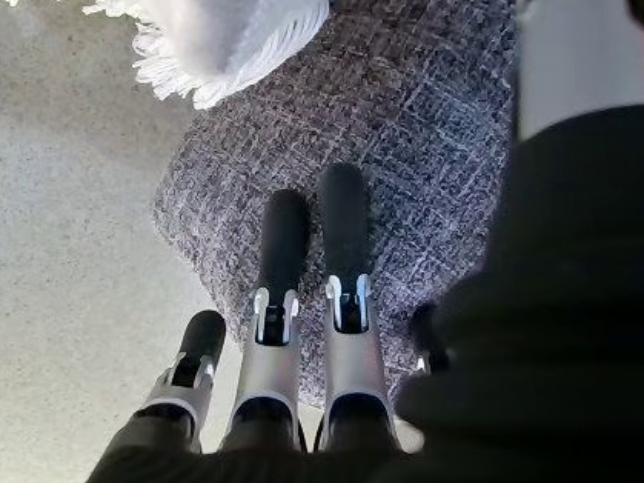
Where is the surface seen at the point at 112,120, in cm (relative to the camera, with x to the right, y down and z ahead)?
(-18.9, -11.0, 41.4)

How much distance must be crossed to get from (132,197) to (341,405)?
1.326ft

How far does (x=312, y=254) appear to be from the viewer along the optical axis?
0.468ft

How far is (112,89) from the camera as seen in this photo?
402 millimetres

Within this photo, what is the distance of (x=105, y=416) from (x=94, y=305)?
0.15 metres

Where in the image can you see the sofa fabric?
[438,131]

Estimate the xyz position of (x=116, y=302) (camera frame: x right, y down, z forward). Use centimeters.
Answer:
(-21.6, 6.3, 49.6)

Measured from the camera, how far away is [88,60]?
382mm

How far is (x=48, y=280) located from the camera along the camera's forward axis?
0.45 metres

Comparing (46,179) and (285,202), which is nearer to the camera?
(285,202)

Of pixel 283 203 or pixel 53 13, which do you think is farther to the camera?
pixel 53 13

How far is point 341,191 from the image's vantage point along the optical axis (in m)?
0.13

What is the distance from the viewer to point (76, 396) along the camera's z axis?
52.0 cm

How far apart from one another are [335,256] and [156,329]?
0.46m

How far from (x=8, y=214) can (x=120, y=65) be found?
0.16m

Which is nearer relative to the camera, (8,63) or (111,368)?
(8,63)

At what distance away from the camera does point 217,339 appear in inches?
5.47

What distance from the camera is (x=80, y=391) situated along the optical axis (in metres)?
0.52
